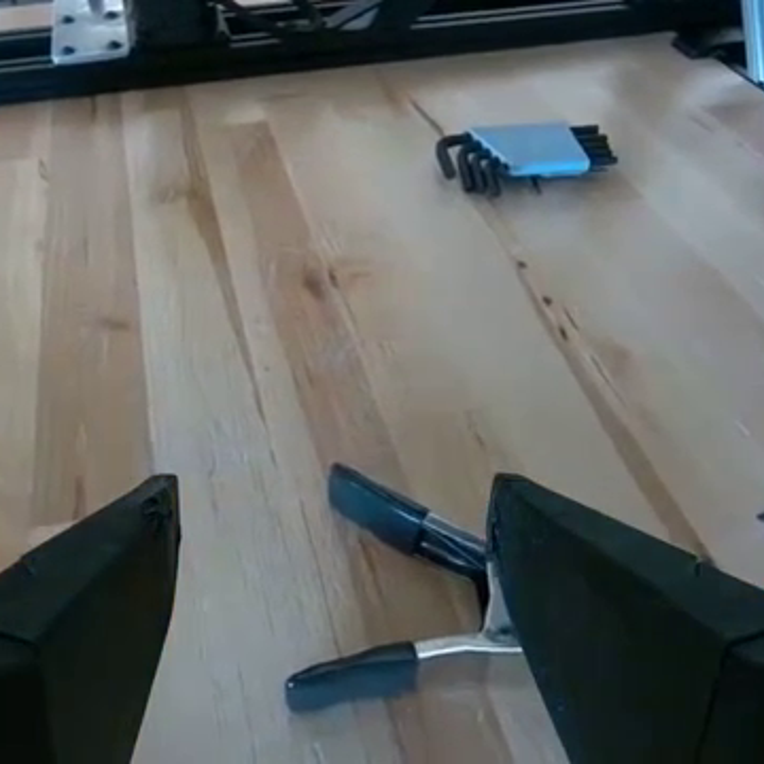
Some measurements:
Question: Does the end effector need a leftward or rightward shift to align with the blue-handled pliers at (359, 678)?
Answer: For the blue-handled pliers at (359, 678), it's right.

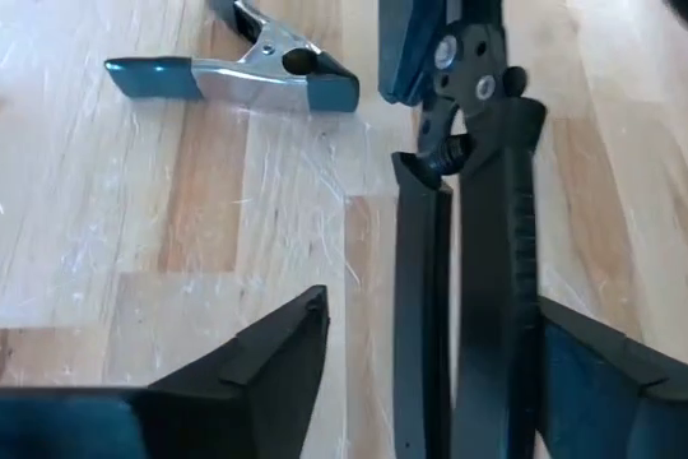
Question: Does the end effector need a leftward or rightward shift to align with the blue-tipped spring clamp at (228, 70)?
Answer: For the blue-tipped spring clamp at (228, 70), it's left.

